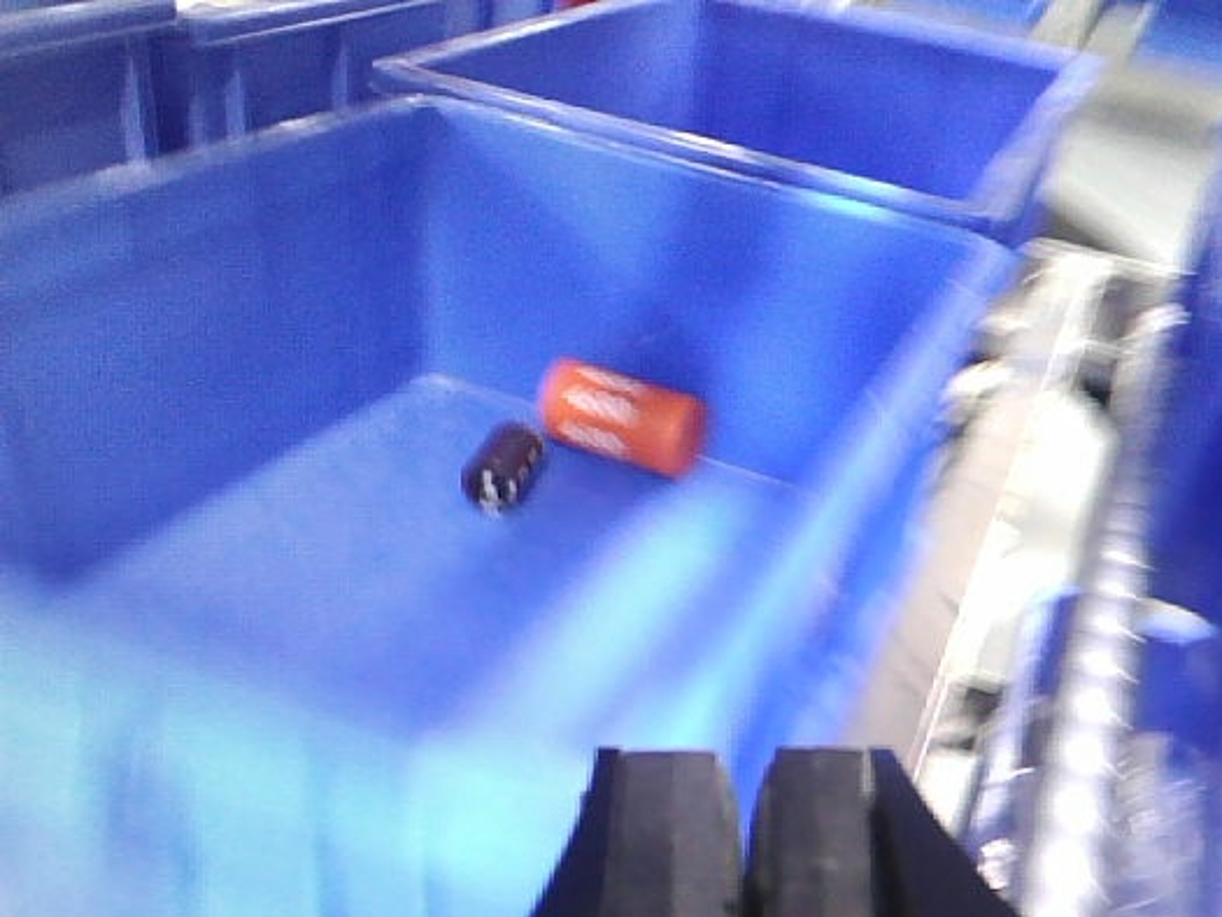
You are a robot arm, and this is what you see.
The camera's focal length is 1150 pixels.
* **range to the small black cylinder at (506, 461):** 56.7 cm.
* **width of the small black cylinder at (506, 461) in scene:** 3.0 cm.
